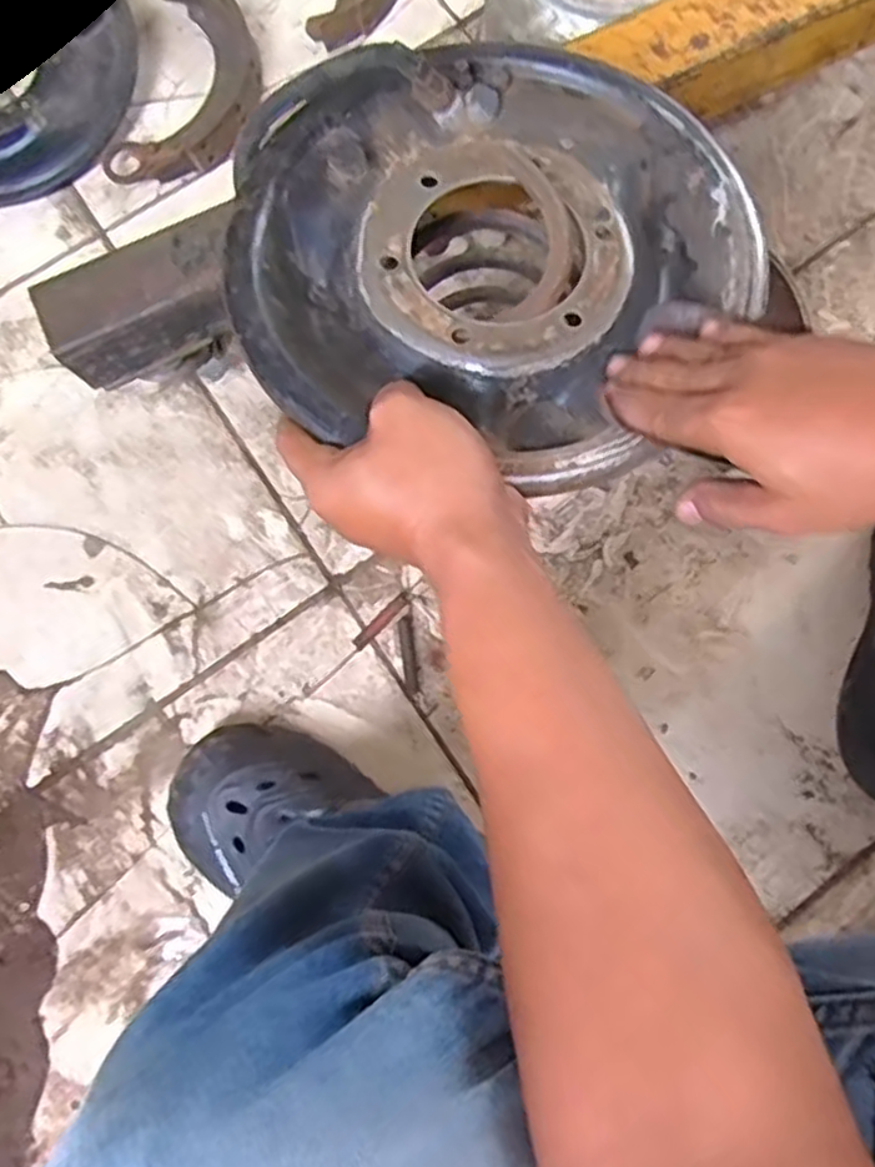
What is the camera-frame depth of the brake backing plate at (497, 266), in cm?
43.1
